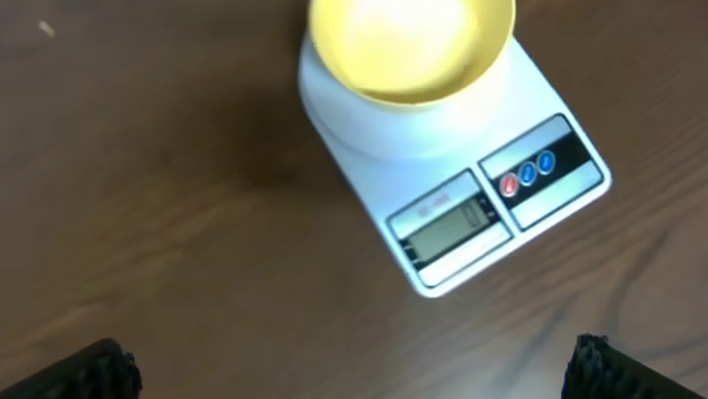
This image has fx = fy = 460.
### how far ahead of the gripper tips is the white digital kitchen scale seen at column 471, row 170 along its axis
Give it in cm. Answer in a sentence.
The approach depth from the fingertips to the white digital kitchen scale seen at column 471, row 170 is about 21.6 cm.

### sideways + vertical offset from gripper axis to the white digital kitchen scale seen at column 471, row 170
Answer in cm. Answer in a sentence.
Aligning the claw with the white digital kitchen scale seen at column 471, row 170 in gripper coordinates takes 7.9 cm to the right and 4.1 cm down.

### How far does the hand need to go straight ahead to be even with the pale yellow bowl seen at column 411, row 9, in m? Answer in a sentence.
The fingertips would come level with the pale yellow bowl seen at column 411, row 9 after a forward move of 0.256 m.

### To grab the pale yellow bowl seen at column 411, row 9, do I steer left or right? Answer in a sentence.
The side of the gripper that the pale yellow bowl seen at column 411, row 9 is on is the right.

